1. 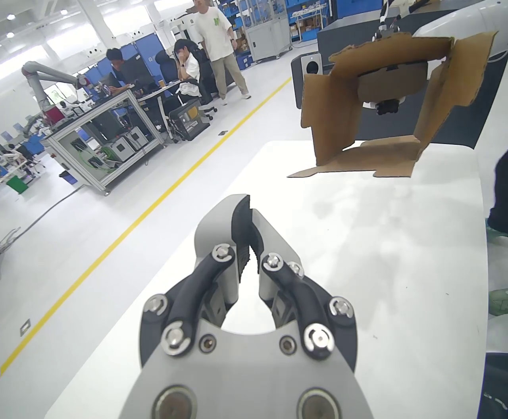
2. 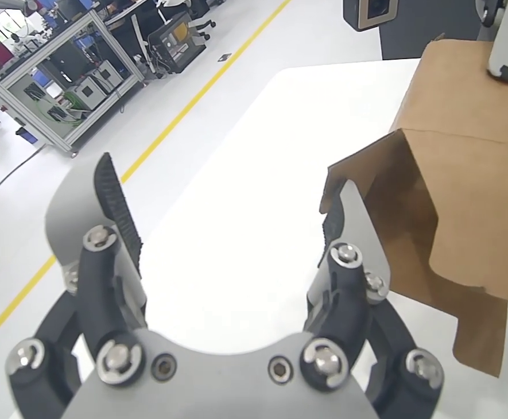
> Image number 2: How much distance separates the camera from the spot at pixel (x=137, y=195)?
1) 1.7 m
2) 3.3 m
1
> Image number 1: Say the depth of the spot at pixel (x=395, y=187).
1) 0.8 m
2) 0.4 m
2
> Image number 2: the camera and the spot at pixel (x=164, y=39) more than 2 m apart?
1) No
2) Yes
2
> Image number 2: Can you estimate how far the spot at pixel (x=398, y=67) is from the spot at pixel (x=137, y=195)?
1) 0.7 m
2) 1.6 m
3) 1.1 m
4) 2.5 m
2
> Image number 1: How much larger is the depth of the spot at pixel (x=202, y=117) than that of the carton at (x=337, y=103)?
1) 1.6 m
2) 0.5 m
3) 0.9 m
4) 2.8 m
4
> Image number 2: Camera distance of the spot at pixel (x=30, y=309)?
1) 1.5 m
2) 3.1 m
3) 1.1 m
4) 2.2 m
1
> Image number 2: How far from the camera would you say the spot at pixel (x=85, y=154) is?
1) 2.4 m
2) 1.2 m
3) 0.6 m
1
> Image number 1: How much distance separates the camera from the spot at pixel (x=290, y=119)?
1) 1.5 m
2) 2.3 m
2
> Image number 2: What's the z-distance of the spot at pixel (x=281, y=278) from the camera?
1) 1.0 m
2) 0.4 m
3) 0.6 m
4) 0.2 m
2
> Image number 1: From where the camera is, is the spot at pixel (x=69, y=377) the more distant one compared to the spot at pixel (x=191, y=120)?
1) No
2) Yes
1
